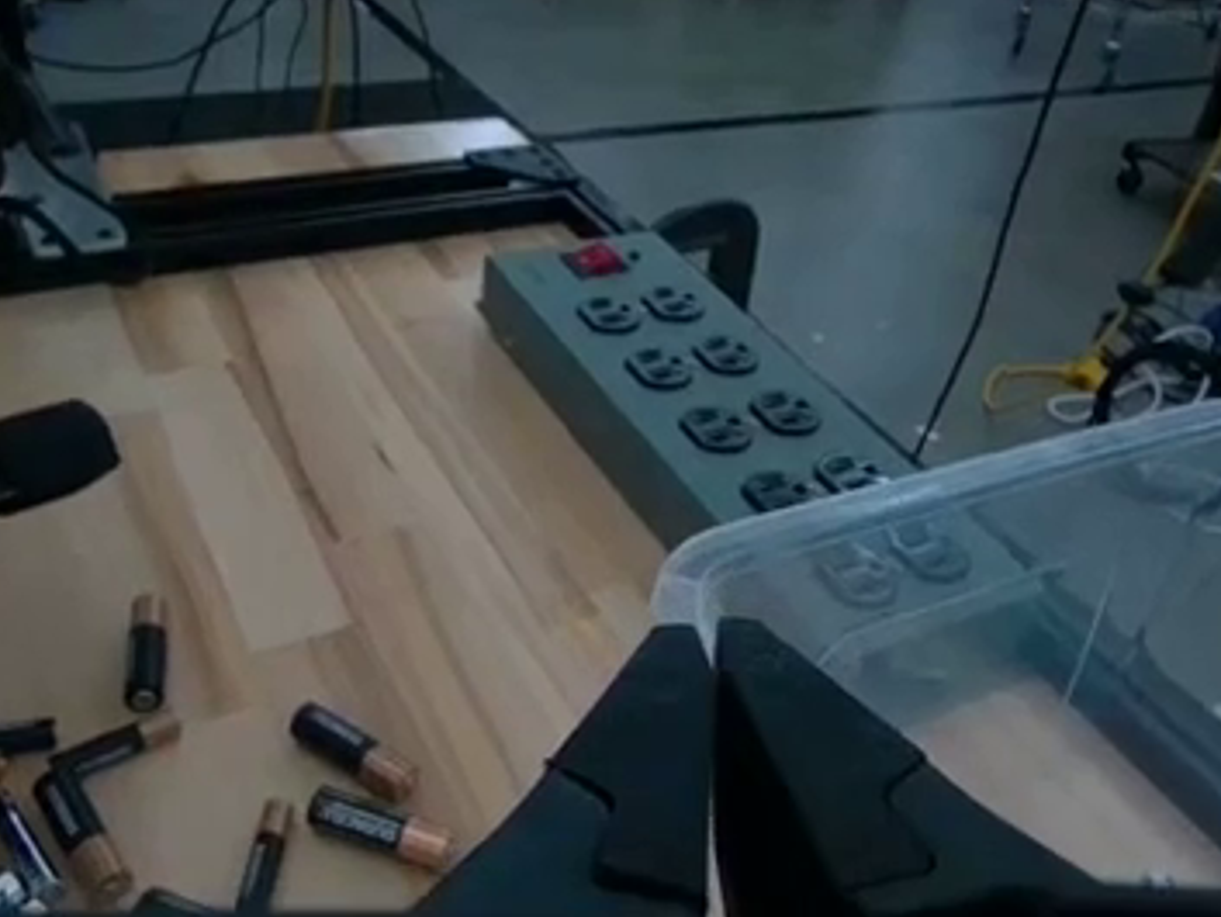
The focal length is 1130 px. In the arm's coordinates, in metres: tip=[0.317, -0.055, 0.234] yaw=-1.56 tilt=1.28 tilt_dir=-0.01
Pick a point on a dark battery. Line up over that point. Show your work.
Dark battery: at (147, 610)
Spot straight below the gripper: below the image
Error right in the image ≈ -0.159 m
Error up in the image ≈ 0.239 m
Image right, in the arm's axes = (cos(yaw), sin(yaw)) = (cos(-1.56), sin(-1.56)) = (0.011, -1.000)
Image up, in the arm's axes = (-sin(yaw), cos(yaw)) = (1.000, 0.011)
Move = error right × image right + error up × image up = -0.159 × (0.011, -1.000) + 0.239 × (1.000, 0.011) = (0.237, 0.162) m
Goal = tip + move = (0.317, -0.055) + (0.237, 0.162) = (0.554, 0.107) m
Length of the move = √(0.237² + 0.162²) = 0.287 m
Lined up before moving (within 0.02 m)? 0.287 ≥ 0.02, so no
